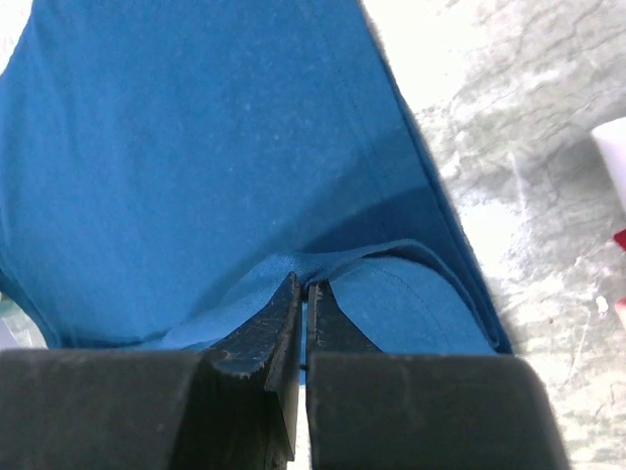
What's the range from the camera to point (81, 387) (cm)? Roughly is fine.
3 centimetres.
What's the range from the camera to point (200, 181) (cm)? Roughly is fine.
26 centimetres.
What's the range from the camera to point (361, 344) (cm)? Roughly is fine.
8 centimetres.
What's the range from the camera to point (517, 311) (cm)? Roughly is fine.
18 centimetres.
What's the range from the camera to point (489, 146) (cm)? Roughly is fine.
16 centimetres.
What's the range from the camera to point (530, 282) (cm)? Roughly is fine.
17 centimetres.
